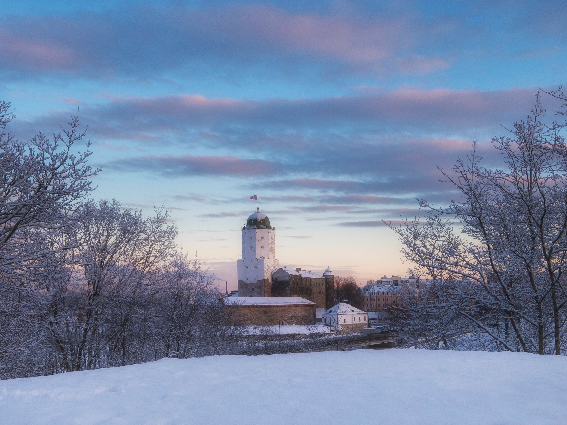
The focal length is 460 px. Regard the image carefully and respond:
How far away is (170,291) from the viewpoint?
79.0 feet

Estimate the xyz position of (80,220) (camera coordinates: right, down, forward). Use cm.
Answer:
(-420, 17, 940)

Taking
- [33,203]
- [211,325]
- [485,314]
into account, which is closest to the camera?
[33,203]

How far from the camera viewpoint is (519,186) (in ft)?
32.7

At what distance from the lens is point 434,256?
1087 centimetres

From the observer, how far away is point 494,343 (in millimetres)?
14413

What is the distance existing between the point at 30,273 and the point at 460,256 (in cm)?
917

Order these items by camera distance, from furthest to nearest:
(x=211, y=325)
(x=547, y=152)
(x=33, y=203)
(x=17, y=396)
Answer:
(x=211, y=325)
(x=547, y=152)
(x=33, y=203)
(x=17, y=396)

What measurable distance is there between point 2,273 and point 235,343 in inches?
996

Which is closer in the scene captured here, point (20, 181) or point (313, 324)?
point (20, 181)

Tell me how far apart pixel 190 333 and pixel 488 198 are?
17.6 metres

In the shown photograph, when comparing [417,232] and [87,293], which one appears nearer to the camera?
[417,232]

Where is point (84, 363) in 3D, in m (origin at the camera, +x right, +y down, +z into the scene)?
(-7.91, 6.00, 18.00)

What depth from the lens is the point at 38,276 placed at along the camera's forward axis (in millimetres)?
9172

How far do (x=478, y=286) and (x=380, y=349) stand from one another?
6040mm

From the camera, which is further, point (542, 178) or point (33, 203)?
point (542, 178)

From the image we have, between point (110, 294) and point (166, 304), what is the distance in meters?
5.55

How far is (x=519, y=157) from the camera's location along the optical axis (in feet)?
32.9

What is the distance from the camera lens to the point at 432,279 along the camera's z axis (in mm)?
12401

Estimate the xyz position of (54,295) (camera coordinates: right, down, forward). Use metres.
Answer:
(-8.79, 3.19, 17.33)

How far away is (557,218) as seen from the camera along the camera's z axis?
10117mm

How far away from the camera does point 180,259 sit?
2566 centimetres

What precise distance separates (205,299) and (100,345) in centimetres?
899
